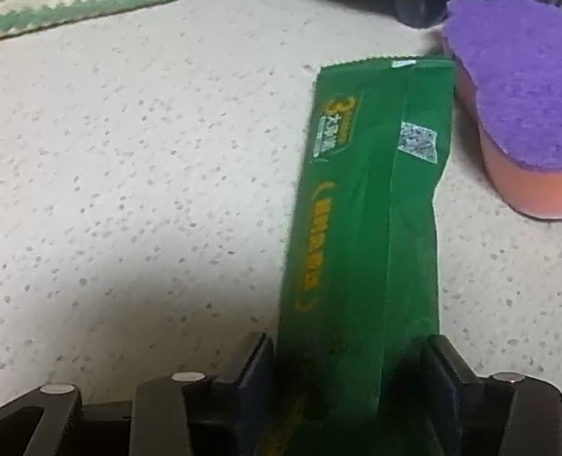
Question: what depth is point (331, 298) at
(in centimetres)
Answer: Roughly 14.7 centimetres.

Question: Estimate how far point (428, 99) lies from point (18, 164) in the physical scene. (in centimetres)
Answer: Roughly 15.5 centimetres.

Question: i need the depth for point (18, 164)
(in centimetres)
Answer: Roughly 21.7 centimetres.

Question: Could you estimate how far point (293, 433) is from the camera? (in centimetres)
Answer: Roughly 12.5 centimetres.

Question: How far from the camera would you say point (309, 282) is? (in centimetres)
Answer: Roughly 15.4 centimetres.

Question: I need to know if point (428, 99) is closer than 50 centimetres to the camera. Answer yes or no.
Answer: Yes.

